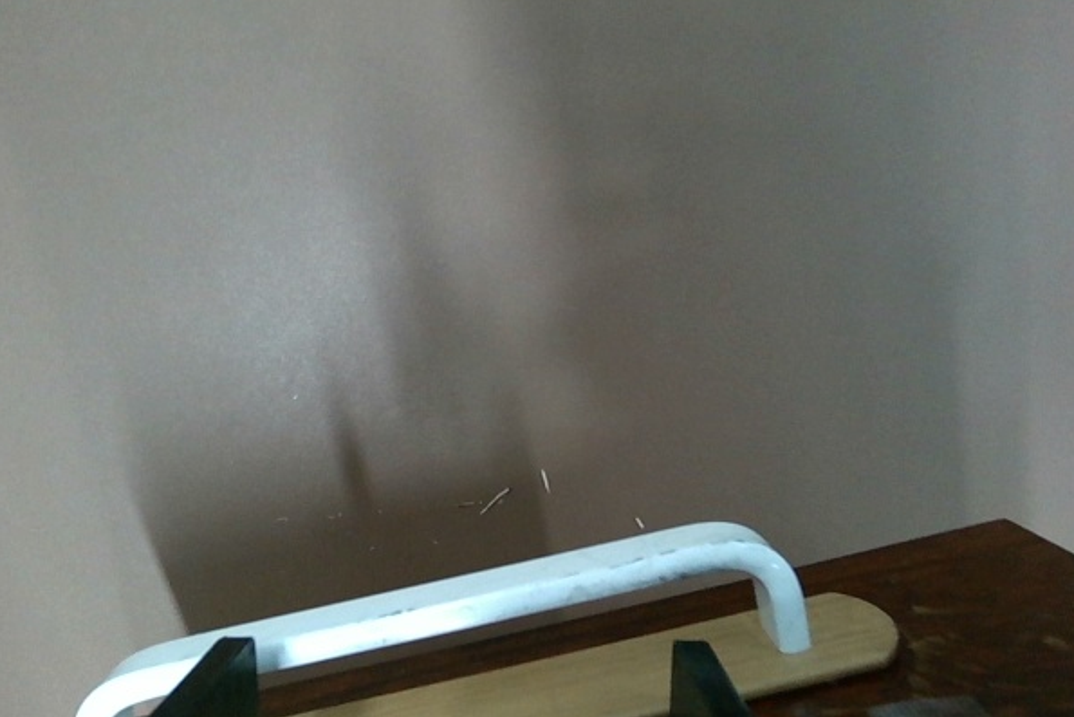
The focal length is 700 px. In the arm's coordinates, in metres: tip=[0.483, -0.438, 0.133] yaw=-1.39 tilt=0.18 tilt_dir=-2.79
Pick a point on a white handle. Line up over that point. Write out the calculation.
White handle: at (556, 582)
Going straight down, the gripper lands at: (473, 451)
Offset right in the picture ≈ 0.021 m
Offset up in the picture ≈ 0.021 m (measured in the arm's xy plane; from this camera angle, the point appears below the landing spot)
Picture right, in the arm's axes = (cos(yaw), sin(yaw)) = (cos(-1.39), sin(-1.39)) = (0.180, -0.984)
Picture up, in the arm's axes = (-sin(yaw), cos(yaw)) = (0.984, 0.180)
Move = offset right × picture right + offset up × picture up = 0.021 × (0.180, -0.984) + 0.021 × (0.984, 0.180) = (0.024, -0.017) m
Goal = tip + move = (0.483, -0.438) + (0.024, -0.017) = (0.507, -0.455) m
Length of the move = √(0.024² + (-0.017)²) = 0.029 m
Lined up before the move (within 0.02 m)? 0.029 ≥ 0.02, so no
